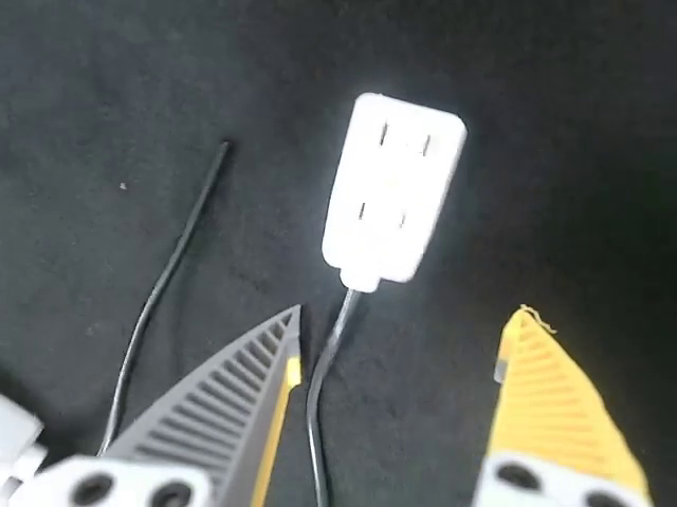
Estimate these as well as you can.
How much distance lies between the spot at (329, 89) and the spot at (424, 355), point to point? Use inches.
I get 3.9 in.
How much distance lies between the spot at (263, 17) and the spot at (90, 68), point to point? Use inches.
I get 2.4 in.
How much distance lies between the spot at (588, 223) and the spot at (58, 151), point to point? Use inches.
I get 7.1 in.
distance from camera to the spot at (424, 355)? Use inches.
It's about 6.9 in away.
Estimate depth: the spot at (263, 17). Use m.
0.149 m or so.
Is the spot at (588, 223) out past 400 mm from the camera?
No
